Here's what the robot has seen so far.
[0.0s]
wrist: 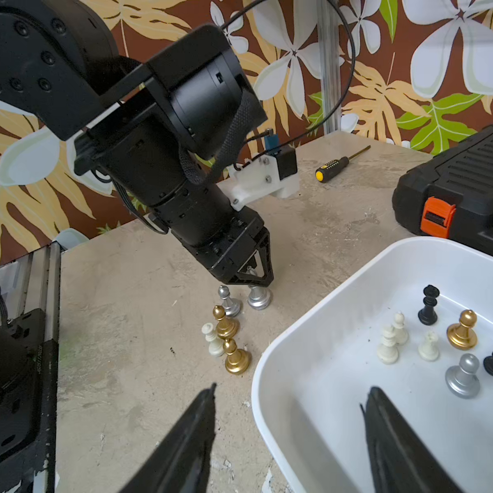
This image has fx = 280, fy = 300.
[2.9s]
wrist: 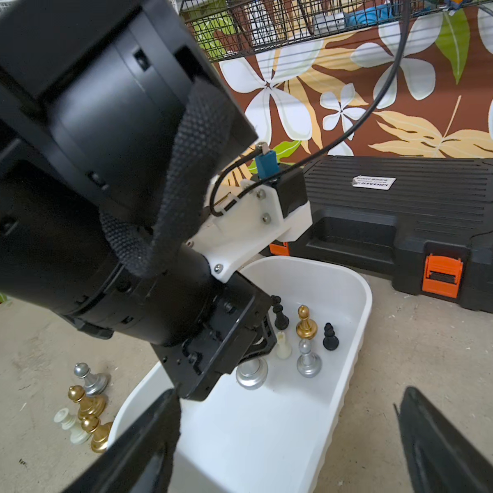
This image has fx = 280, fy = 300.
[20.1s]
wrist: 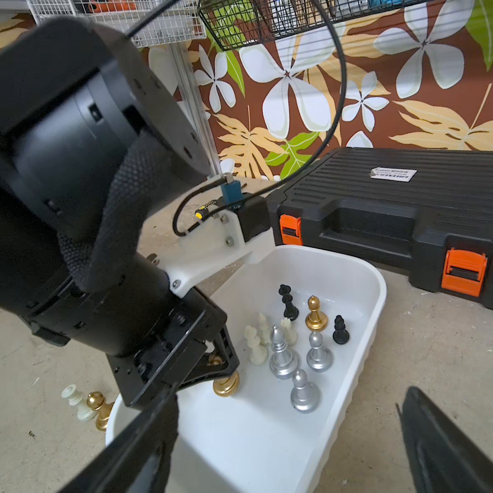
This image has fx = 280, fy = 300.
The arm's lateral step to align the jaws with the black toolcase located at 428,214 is 162 mm right.
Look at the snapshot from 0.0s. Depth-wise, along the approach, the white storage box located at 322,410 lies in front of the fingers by 97 mm.
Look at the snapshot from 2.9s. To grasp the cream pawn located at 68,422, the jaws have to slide left.
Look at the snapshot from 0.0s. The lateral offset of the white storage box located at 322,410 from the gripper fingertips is 29 mm right.
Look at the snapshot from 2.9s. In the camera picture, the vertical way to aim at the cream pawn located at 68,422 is down.
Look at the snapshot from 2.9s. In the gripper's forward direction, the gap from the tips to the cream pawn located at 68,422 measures 103 mm.
